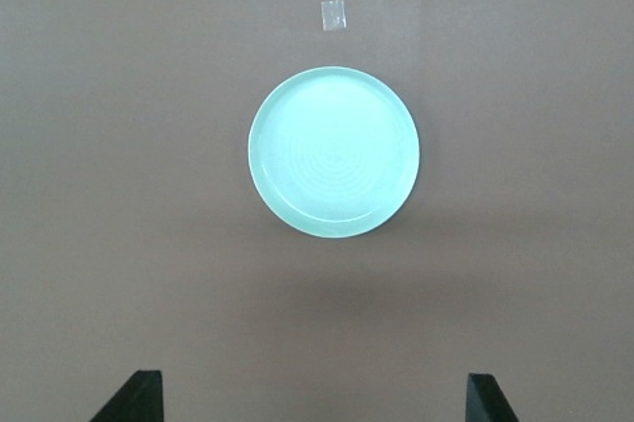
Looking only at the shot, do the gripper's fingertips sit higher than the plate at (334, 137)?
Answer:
no
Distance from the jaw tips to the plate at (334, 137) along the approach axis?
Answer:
roughly 408 millimeters
